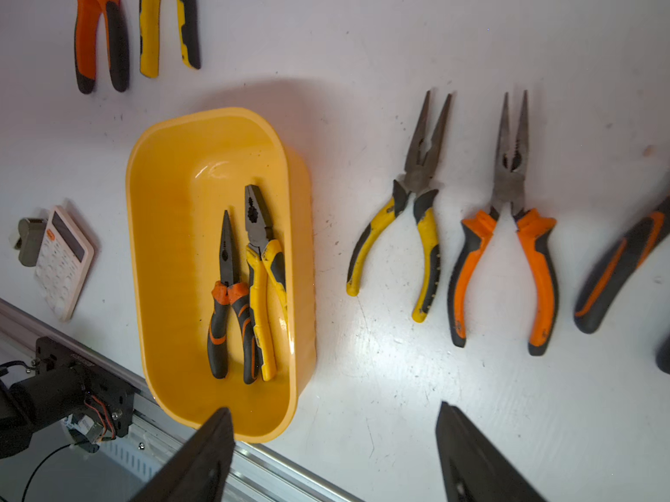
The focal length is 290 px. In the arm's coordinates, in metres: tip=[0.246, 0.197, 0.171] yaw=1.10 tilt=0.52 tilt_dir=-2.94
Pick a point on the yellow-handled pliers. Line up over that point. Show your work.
Yellow-handled pliers: pixel (421, 162)
Going straight down, the gripper lands at: (409, 308)
Error right in the picture ~ 0.009 m
Error up in the picture ~ 0.112 m
Picture right, in the arm's axes = (cos(yaw), sin(yaw)) = (cos(1.10), sin(1.10)) = (0.454, 0.891)
Picture up, in the arm's axes = (-sin(yaw), cos(yaw)) = (-0.891, 0.454)
Move = error right * picture right + error up * picture up = 0.009 * (0.454, 0.891) + 0.112 * (-0.891, 0.454) = (-0.096, 0.059) m
New position = tip + move = (0.246, 0.197) + (-0.096, 0.059) = (0.150, 0.256) m
Distance to move = sqrt((-0.096)**2 + 0.059**2) = 0.113 m
Lined up already (within 0.02 m)? 0.113 >= 0.02, so no
